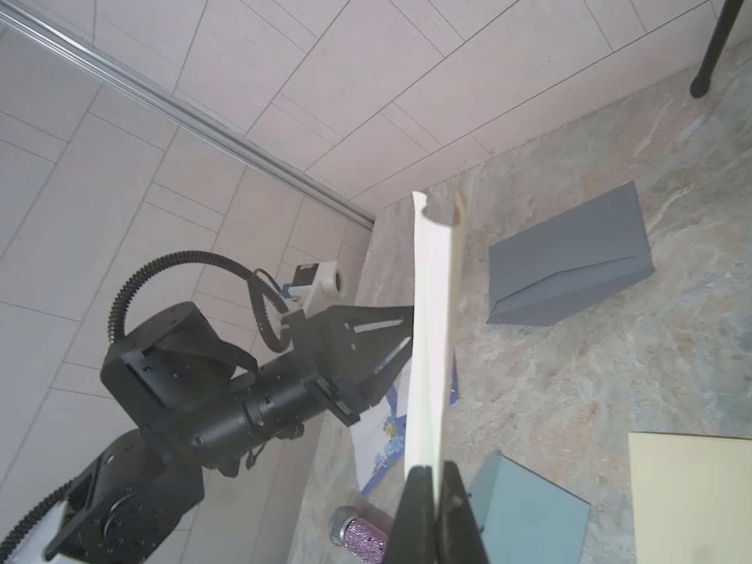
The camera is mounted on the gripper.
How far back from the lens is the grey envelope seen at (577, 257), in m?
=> 0.487 meters
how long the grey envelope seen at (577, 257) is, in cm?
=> 22.3 centimeters
